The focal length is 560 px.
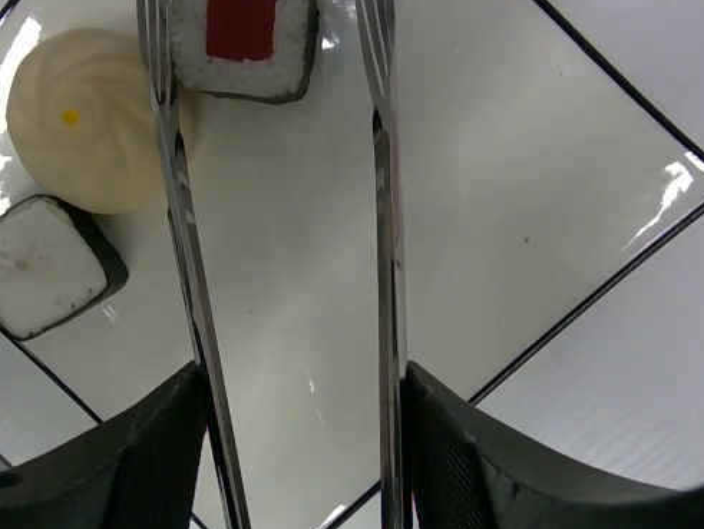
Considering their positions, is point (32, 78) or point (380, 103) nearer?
point (32, 78)

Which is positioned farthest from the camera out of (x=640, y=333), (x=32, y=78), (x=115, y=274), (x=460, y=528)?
(x=640, y=333)

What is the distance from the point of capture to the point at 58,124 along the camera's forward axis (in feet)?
0.537

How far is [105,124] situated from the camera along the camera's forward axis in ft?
0.543

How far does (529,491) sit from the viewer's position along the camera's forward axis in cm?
6.6

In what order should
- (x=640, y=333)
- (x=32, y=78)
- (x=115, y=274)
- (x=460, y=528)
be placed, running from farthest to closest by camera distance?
(x=640, y=333), (x=115, y=274), (x=32, y=78), (x=460, y=528)

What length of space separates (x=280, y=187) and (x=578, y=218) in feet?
0.338

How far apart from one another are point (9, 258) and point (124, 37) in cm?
8.2

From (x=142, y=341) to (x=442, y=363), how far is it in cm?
11.3

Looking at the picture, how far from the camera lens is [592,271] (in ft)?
0.653

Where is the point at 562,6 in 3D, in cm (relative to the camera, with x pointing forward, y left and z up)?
(20.0, -7.1, 8.7)

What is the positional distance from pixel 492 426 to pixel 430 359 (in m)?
0.108

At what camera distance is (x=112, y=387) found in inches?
8.22

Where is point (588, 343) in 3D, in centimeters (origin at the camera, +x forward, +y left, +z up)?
(21.4, -8.8, -3.0)

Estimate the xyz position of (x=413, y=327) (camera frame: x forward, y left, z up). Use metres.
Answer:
(0.205, -0.022, -0.023)

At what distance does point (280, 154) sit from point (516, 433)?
5.26 inches

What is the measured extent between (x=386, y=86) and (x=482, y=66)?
0.032 meters

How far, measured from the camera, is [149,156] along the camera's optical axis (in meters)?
0.172

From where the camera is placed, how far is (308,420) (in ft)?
0.687

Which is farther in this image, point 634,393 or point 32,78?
point 634,393

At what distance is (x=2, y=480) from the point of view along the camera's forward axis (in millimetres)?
70

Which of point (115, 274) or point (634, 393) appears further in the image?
point (634, 393)

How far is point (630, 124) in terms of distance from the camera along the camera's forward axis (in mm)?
194
